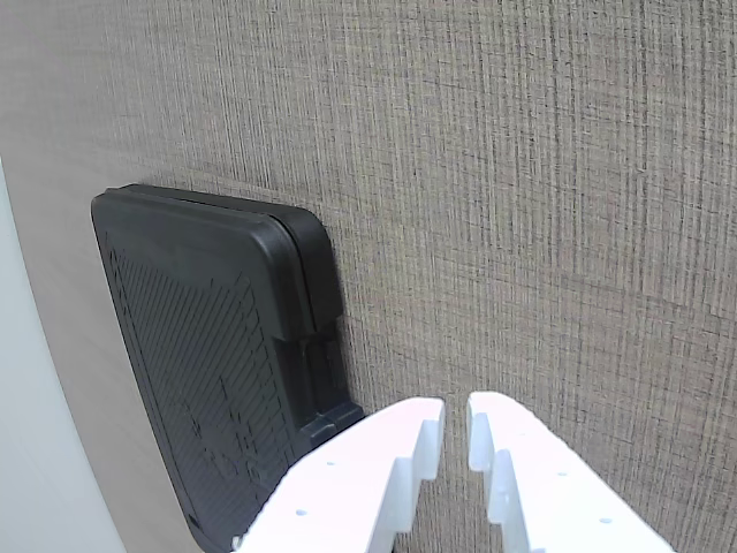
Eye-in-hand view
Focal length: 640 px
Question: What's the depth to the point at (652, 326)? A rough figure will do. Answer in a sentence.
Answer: In camera coordinates, the point at (652, 326) has a depth of 11 centimeters.

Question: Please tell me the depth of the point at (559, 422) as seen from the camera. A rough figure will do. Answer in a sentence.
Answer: From the lens, the point at (559, 422) is about 14 centimeters away.

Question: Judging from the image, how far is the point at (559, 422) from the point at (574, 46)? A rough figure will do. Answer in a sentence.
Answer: The actual distance between the point at (559, 422) and the point at (574, 46) is close to 8 centimeters.

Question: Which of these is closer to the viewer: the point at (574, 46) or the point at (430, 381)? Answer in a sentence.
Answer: Of the point at (574, 46) and the point at (430, 381), the lower depth value goes to the point at (574, 46).

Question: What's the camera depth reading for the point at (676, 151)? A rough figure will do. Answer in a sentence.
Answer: The distance between the lens and the point at (676, 151) is 10 centimeters.

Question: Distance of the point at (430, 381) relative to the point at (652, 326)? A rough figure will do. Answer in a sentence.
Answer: The point at (652, 326) and the point at (430, 381) sit about 6 centimeters from each other.

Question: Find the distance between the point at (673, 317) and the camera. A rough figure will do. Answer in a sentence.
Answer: The z-distance from the camera to the point at (673, 317) is 11 centimeters.

